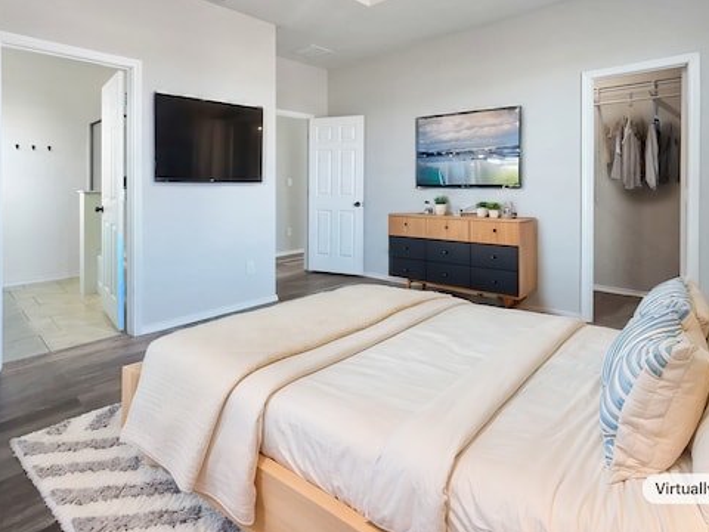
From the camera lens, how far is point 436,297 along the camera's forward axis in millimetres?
2468

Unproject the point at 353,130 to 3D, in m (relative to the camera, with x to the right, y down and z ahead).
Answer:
(-0.02, -1.72, 5.55)

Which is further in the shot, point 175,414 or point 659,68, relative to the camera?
point 659,68

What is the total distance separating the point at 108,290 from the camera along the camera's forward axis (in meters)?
3.86

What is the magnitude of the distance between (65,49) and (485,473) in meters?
3.47

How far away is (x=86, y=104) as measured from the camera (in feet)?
17.9

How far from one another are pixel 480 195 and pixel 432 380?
3.47 metres

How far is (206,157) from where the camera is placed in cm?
376

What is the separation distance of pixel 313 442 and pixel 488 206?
3.62 m

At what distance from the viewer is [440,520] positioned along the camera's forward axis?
1032mm

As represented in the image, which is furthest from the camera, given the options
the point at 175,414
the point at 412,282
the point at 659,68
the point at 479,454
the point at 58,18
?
the point at 412,282

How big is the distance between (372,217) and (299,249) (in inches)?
98.9

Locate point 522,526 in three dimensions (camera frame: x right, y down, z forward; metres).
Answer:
(0.33, 0.52, 0.95)

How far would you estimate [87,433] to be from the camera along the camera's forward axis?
2.12 meters

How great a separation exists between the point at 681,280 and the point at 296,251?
6350mm

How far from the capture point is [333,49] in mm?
4962

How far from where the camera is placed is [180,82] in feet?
11.6

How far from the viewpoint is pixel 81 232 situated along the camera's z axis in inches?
187

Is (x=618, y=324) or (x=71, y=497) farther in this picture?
(x=618, y=324)

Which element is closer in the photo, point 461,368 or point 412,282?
point 461,368

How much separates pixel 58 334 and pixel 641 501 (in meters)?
3.88

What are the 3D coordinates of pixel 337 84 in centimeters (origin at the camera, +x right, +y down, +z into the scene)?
(-23, -241, 577)

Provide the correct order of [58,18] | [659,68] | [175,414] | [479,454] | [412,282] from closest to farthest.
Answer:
[479,454] → [175,414] → [58,18] → [659,68] → [412,282]
